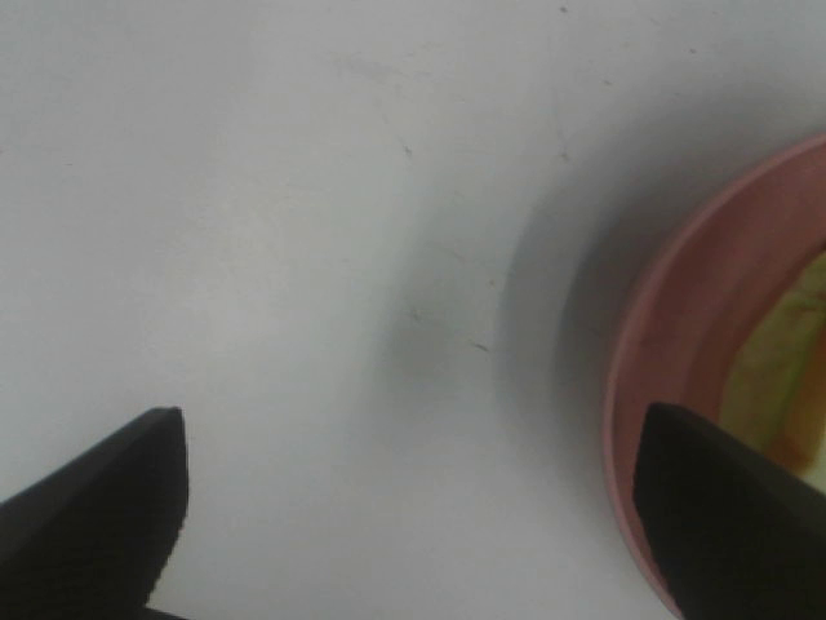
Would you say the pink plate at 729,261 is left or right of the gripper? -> right
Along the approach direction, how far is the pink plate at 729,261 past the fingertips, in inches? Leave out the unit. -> 4.9
